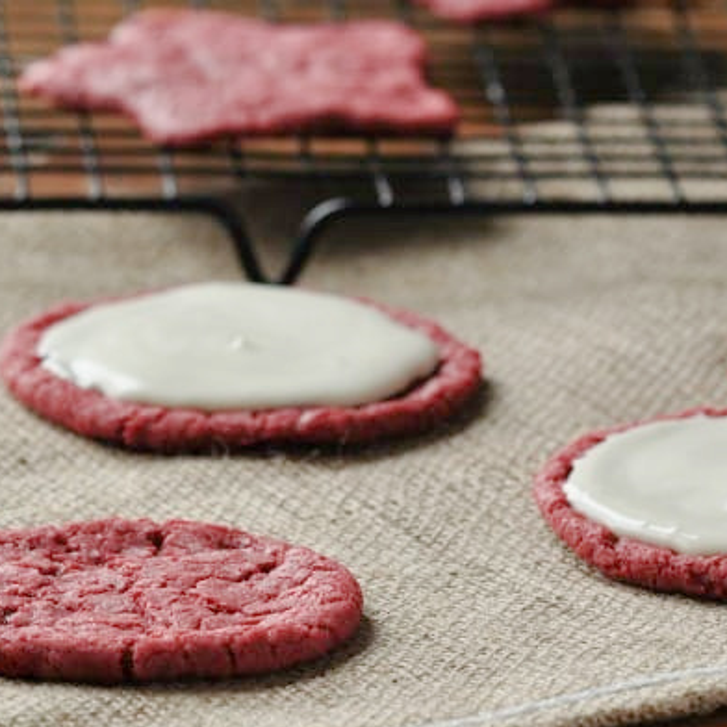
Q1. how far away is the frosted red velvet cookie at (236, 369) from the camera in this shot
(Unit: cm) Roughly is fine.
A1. 46 centimetres

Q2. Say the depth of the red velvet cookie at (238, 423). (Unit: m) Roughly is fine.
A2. 0.45 metres

